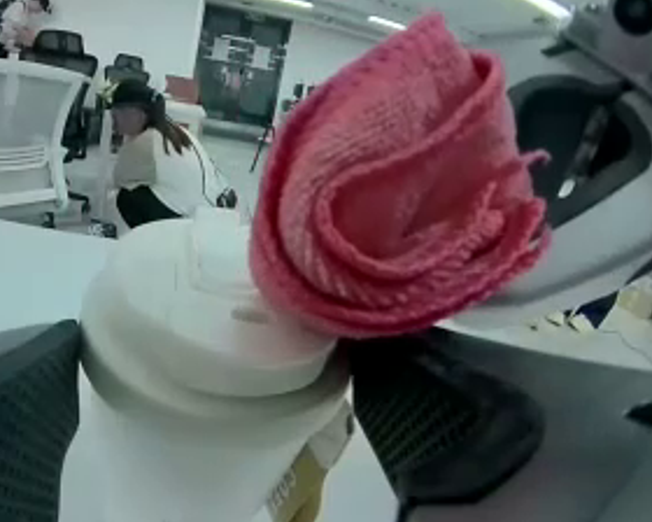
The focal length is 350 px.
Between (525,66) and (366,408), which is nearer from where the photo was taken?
(366,408)

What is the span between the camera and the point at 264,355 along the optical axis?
72 millimetres

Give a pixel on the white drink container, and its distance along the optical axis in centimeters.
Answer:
[157, 406], 7.0 centimeters

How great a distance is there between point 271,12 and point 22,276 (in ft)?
16.69

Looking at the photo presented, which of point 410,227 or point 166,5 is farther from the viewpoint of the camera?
point 166,5

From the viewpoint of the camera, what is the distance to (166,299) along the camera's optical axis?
0.07 m

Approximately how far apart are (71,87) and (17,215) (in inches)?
19.46

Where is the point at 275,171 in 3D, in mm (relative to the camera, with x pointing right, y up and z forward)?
(-9, 16, 64)

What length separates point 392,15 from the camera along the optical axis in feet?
15.39

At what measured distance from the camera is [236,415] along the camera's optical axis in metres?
0.07

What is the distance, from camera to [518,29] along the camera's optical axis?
486.3cm

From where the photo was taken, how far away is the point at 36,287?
31.0 centimetres

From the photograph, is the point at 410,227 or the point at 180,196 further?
the point at 180,196

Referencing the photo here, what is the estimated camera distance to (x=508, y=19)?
464.1 centimetres

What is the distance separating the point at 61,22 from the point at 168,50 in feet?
4.87

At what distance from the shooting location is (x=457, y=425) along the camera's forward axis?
0.07 metres

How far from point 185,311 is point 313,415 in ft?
0.13

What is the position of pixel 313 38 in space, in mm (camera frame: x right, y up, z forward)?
(-27, 3160, 4480)
